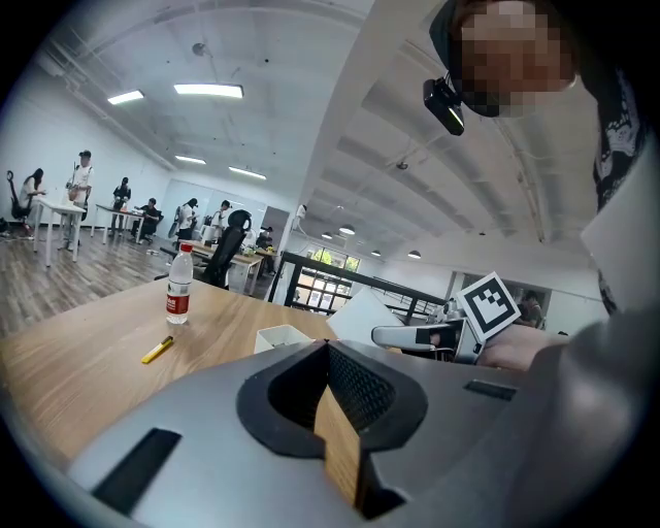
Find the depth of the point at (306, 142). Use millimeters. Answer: Maybe 3306 millimeters.
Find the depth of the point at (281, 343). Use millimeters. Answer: Maybe 440 millimeters.
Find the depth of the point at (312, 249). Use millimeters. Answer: Maybe 5578 millimeters.
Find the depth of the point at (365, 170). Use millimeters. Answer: Maybe 3632 millimeters.
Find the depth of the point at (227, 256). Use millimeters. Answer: Maybe 1252 millimeters.
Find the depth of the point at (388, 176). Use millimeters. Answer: Maybe 3539 millimeters.
